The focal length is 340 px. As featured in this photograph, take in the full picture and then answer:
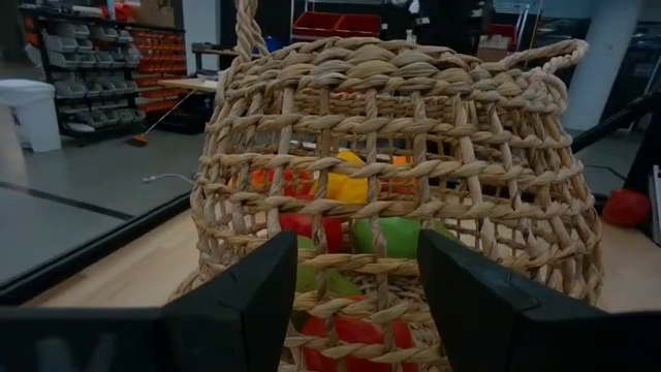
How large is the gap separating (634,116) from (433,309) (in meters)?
0.716

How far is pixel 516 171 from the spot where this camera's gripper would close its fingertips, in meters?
0.067

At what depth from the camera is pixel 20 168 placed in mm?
2801

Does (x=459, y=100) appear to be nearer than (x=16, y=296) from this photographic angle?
Yes

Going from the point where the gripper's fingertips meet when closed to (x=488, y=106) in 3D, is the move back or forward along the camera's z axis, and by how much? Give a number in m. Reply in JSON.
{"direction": "forward", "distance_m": 0.027}

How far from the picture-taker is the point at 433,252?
0.307 feet

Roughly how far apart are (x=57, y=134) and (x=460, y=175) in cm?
413.7

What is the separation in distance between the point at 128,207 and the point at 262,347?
8.811 ft

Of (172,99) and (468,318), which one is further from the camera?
(172,99)

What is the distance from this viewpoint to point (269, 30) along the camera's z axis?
474.9cm

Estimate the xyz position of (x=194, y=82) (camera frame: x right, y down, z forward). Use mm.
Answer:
(-1159, -895, 2785)

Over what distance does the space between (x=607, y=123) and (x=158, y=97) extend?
16.195ft

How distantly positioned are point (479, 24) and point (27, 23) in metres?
4.218

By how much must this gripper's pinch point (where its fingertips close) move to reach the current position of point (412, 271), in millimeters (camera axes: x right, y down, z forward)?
(17, 9, 4)

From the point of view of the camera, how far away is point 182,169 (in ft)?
10.203

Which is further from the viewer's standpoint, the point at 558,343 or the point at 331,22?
the point at 331,22

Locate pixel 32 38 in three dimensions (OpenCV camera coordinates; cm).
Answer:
(-284.3, -142.2, 313.5)

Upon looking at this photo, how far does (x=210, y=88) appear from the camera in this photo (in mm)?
2601

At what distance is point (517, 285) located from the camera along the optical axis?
69 millimetres

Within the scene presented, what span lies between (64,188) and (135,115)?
1908 millimetres

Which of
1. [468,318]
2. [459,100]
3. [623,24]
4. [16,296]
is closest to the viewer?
[468,318]

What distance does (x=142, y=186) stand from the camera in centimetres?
269.2

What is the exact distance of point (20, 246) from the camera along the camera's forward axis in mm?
1824

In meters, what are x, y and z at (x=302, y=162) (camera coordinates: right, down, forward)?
(-0.012, -0.010, 0.126)

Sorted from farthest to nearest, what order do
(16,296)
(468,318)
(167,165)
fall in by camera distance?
(167,165) → (16,296) → (468,318)

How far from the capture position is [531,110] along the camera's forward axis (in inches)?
5.60

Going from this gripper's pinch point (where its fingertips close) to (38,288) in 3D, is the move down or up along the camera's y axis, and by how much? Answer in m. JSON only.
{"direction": "down", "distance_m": 0.080}
